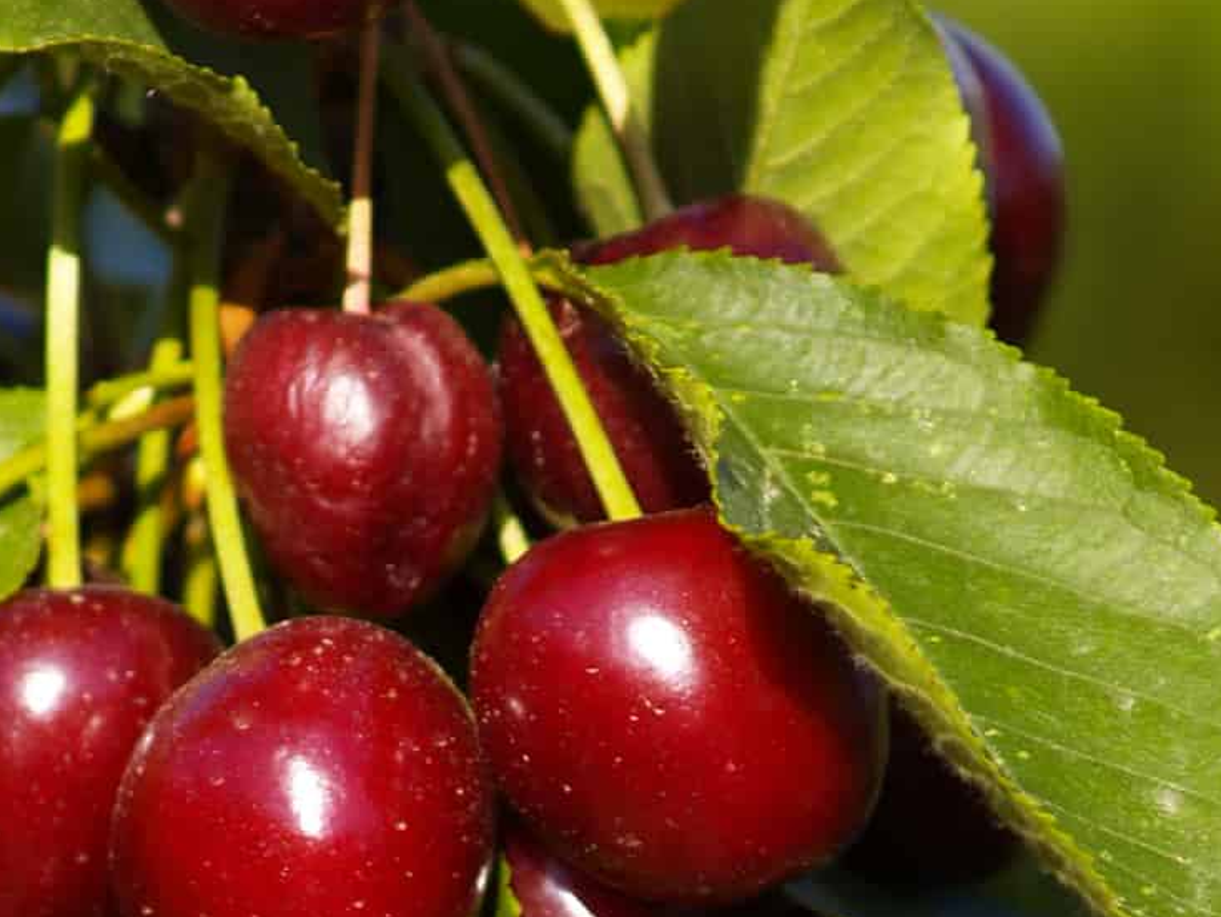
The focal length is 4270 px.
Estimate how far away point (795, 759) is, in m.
0.240
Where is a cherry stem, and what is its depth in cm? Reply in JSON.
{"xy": [65, 345], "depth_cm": 26.6}
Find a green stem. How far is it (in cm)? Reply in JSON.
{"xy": [518, 285], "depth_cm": 25.5}
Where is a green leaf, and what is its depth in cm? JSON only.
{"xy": [1037, 624], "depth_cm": 24.2}
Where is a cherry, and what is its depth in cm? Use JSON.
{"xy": [305, 837], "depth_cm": 23.8}
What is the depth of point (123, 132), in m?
0.288
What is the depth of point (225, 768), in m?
0.241
